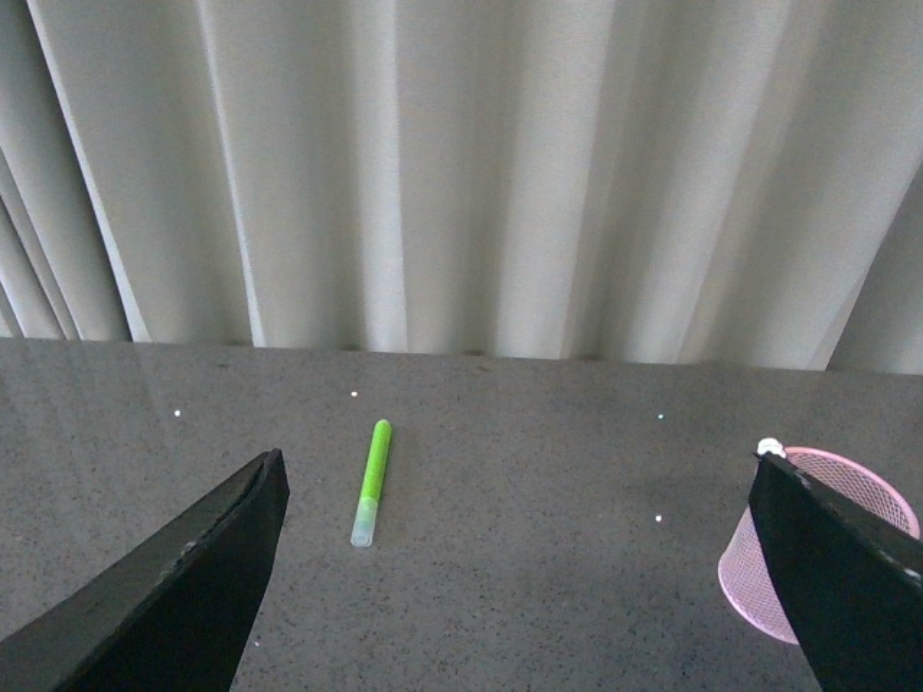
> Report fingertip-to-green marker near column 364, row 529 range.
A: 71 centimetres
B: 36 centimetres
B
